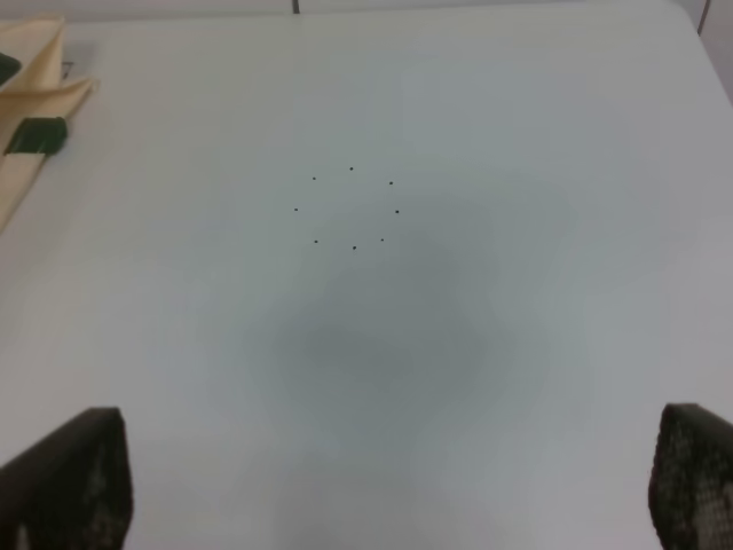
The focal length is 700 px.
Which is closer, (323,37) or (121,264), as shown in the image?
(121,264)

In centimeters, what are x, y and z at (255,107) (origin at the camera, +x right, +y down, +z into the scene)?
(-10.1, -15.0, 62.3)

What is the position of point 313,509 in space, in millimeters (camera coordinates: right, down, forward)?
(-30, 124, 373)

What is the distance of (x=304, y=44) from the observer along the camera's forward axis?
692mm

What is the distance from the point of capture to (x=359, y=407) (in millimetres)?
413

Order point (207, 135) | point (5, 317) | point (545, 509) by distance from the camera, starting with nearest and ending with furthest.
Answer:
point (545, 509), point (5, 317), point (207, 135)

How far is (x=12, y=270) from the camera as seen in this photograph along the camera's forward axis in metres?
0.502

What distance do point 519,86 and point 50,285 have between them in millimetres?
416

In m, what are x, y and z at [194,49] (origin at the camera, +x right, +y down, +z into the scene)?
(-0.173, -0.224, 0.695)

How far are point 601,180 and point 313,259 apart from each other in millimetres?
228

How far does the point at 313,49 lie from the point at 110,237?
0.939 ft

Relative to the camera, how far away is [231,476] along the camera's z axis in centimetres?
38.9

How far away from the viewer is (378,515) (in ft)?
1.212

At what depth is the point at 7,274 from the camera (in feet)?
1.641

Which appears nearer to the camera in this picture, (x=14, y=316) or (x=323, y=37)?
(x=14, y=316)

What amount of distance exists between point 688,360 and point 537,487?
0.424 ft

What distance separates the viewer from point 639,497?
364 mm

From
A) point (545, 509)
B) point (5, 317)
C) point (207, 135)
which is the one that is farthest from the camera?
point (207, 135)

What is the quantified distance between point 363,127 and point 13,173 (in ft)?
0.937

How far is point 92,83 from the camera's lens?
65.7 centimetres

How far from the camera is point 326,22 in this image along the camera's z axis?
718 mm

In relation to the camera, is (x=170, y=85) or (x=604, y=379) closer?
(x=604, y=379)

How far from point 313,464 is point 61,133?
382mm
